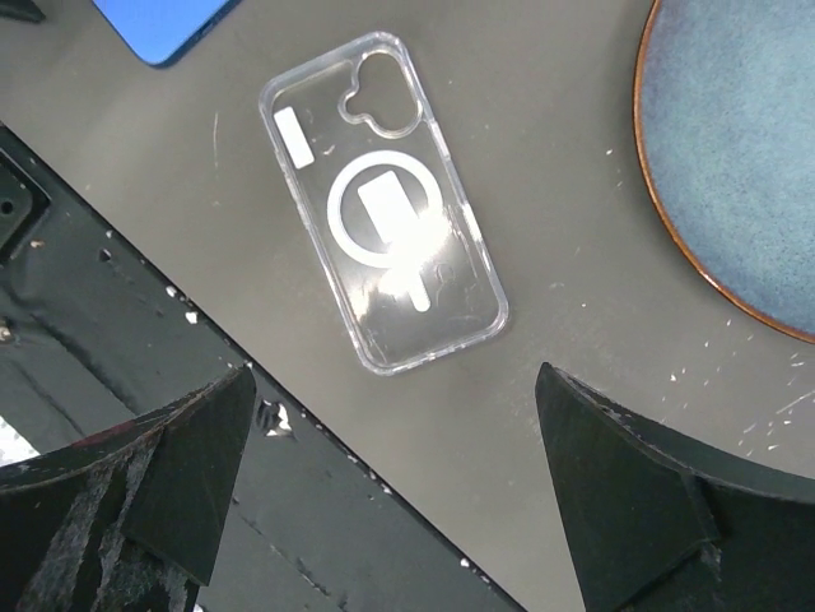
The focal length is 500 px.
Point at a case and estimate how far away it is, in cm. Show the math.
Position in the image: (383, 207)
Opposite edges: (323, 57), (444, 353)
Size in the image = sqrt((444 - 323)**2 + (353 - 57)**2) = 320 px
True size ~ 15.6 cm
Distance from the camera = focal length * true size / size in the image = 500 * 15.6 / 320 = 24.4 cm
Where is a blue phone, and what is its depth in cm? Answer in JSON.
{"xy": [159, 28], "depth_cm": 24.2}
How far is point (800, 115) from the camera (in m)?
0.22
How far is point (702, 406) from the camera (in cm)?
23.5
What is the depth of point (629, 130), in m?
0.23
